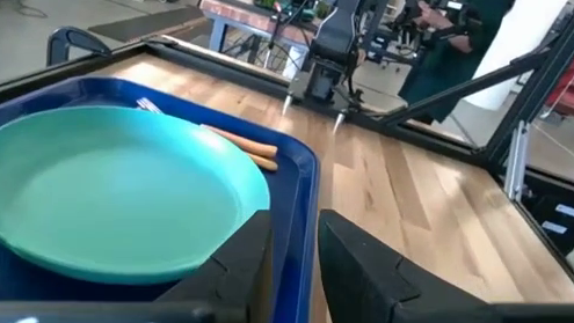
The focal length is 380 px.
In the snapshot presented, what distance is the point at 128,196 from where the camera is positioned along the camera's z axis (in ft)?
1.125

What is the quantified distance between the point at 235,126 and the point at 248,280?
1.620 feet

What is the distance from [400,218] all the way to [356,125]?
0.307 meters

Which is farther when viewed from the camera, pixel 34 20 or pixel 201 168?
pixel 34 20

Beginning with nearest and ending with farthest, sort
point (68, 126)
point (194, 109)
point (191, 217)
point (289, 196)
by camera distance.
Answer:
1. point (191, 217)
2. point (68, 126)
3. point (289, 196)
4. point (194, 109)

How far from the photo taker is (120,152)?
40.0 centimetres

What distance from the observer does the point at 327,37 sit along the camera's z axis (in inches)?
27.78

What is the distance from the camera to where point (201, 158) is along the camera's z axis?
43.1 cm

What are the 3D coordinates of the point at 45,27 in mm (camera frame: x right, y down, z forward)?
(-2220, -1240, 3306)

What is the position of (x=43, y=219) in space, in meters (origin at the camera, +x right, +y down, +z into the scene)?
(-0.191, 0.045, 0.281)

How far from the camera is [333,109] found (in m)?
0.754

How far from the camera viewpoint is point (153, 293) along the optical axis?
0.880 ft

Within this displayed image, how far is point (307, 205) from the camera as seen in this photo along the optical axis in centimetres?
41.0

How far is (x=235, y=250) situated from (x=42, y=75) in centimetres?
53.5

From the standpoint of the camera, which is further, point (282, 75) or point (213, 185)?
point (282, 75)

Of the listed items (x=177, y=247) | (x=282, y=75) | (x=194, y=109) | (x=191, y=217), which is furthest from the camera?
(x=282, y=75)

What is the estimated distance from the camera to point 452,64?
1.907 metres

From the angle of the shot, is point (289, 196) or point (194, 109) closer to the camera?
point (289, 196)

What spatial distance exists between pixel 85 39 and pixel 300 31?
52.47 inches

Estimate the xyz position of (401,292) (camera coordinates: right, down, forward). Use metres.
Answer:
(0.019, 0.022, 0.063)

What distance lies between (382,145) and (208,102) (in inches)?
12.97

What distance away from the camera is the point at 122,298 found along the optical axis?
25.8 centimetres

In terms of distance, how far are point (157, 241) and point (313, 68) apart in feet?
1.825
